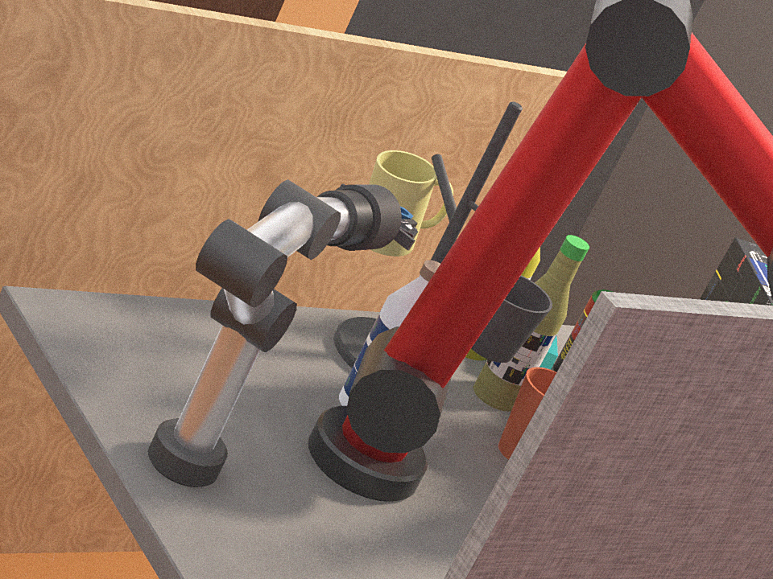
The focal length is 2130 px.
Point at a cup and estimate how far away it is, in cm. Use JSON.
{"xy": [513, 322], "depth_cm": 239.8}
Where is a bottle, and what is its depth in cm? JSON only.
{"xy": [512, 373], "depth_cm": 256.0}
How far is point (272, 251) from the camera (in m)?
1.967
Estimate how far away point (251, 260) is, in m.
1.956
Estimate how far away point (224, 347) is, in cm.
210.7
